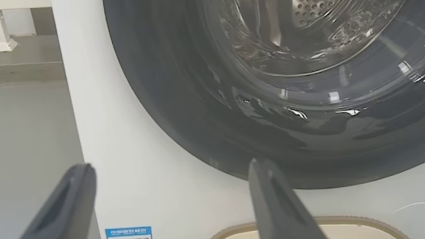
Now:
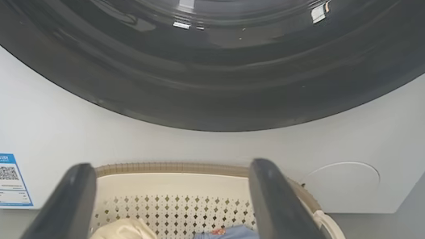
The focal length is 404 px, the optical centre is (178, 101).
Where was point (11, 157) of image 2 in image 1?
[148, 229]
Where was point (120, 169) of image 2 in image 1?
[242, 229]
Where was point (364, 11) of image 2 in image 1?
out of view
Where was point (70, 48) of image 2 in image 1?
[226, 134]
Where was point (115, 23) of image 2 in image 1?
[257, 112]
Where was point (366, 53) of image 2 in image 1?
out of view
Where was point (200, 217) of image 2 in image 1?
out of view
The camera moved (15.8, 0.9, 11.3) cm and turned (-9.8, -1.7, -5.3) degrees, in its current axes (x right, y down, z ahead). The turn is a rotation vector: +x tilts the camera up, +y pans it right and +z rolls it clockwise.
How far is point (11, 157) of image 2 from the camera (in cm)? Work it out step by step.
Match in image 1: (148, 229)
Lens distortion: small
Corrected for the turn = (148, 229) rotated by (9.8, 1.7, 5.3) degrees = (153, 154)
Parallax in x = 153 − 11 = 142 px
Pixels from centre = 153 − 178 = -25 px
Depth = (focal length × move right − pixels from centre × move ahead) ÷ parallax = (404 × 15.8 − (-25) × 11.3) ÷ 142 = (6383.2 − (-282.5)) ÷ 142 = 6665.7 ÷ 142 = 46.9 cm
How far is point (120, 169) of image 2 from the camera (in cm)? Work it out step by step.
Match in image 1: (242, 229)
Lens distortion: small
Corrected for the turn = (242, 229) rotated by (9.8, 1.7, 5.3) degrees = (243, 162)
Parallax in x = 243 − 120 = 123 px
Pixels from centre = 243 − 178 = 65 px
Depth = (focal length × move right − pixels from centre × move ahead) ÷ parallax = (404 × 15.8 − 65 × 11.3) ÷ 123 = (6383.2 − 734.5) ÷ 123 = 5648.7 ÷ 123 = 45.9 cm
